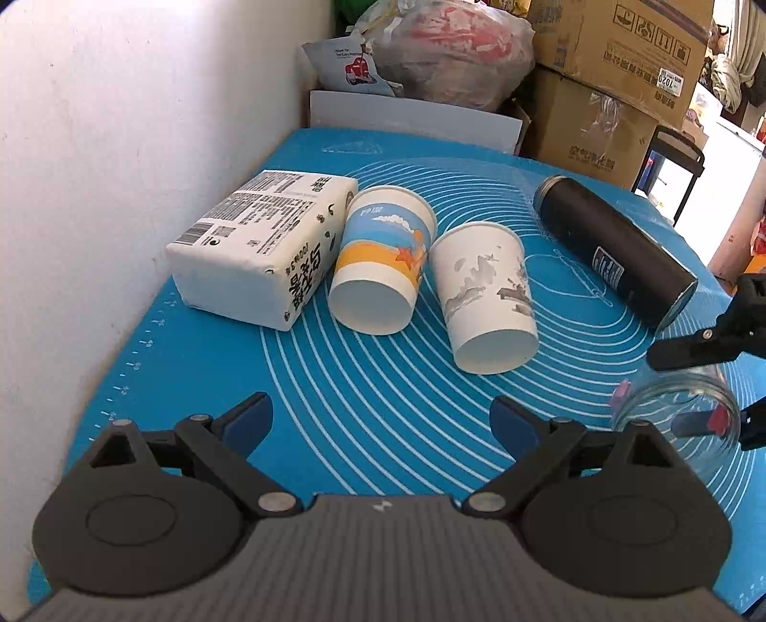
Okay, and how long is the blue-and-orange printed paper cup @ [383, 266], in millimetres? Number only. Answer: 103
between the blue-and-orange printed paper cup @ [383, 266] and the mat stand brown cardboard boxes @ [598, 96] which is further from camera Answer: mat stand brown cardboard boxes
I need the width of the blue-and-orange printed paper cup @ [383, 266]. I need it in millimetres. Number only. Answer: 52
Give me the depth of the black cylindrical flask @ [617, 249]. I need it in millimetres. Number only. Answer: 271
